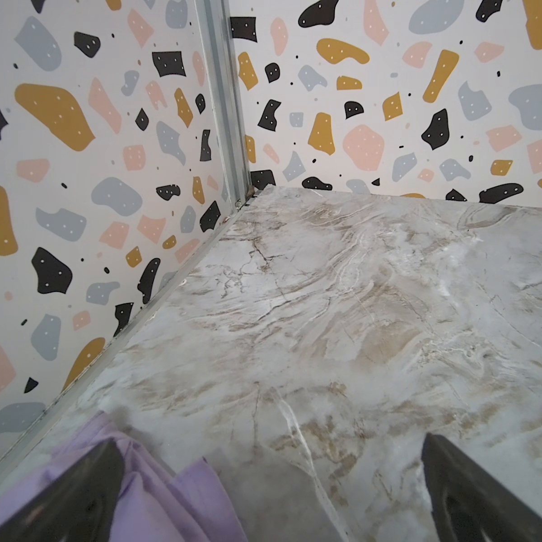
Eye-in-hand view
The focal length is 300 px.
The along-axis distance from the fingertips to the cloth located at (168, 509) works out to 41 mm.
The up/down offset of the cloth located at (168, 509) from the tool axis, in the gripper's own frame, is 97 mm down.
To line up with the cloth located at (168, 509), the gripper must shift left.
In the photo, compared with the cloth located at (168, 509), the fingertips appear higher.
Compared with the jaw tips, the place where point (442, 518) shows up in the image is lower.
